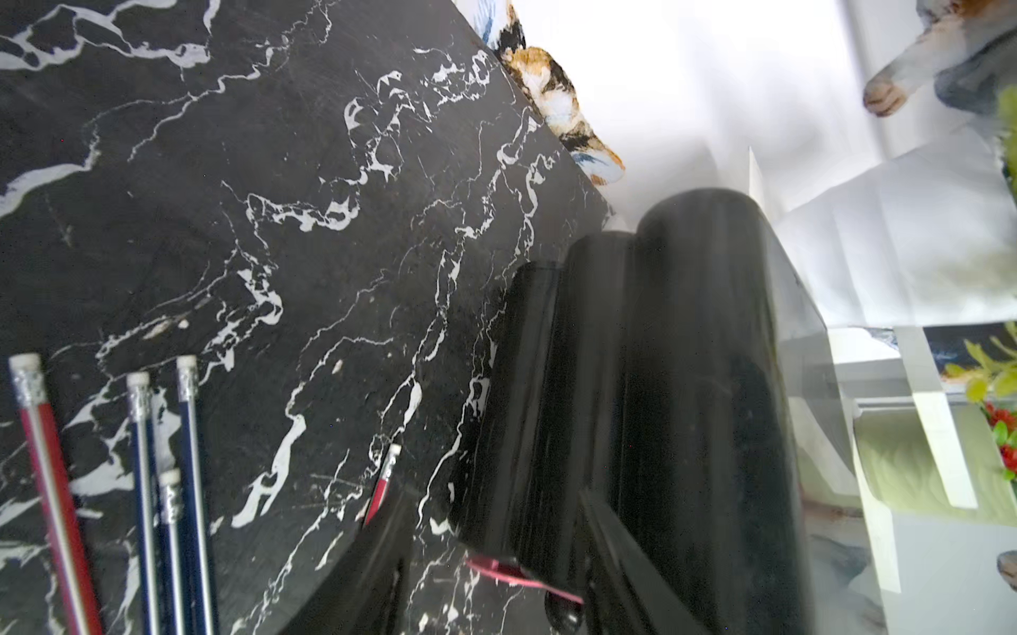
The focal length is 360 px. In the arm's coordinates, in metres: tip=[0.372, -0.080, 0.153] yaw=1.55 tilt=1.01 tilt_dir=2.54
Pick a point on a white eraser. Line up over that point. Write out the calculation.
White eraser: at (171, 477)
Where the gripper would land: (329, 474)
Error right in the image: about -0.067 m
Error up in the image: about 0.003 m
Image right, in the arm's axes = (cos(yaw), sin(yaw)) = (cos(1.55), sin(1.55)) = (0.021, 1.000)
Image up, in the arm's axes = (-sin(yaw), cos(yaw)) = (-1.000, 0.021)
Move = error right * image right + error up * image up = -0.067 * (0.021, 1.000) + 0.003 * (-1.000, 0.021) = (-0.004, -0.067) m
Target = tip + move = (0.372, -0.080) + (-0.004, -0.067) = (0.368, -0.147) m
Distance to move = sqrt((-0.004)^2 + (-0.067)^2) = 0.067 m
Lined up to begin with (within 0.02 m)? 0.067 >= 0.02, so no
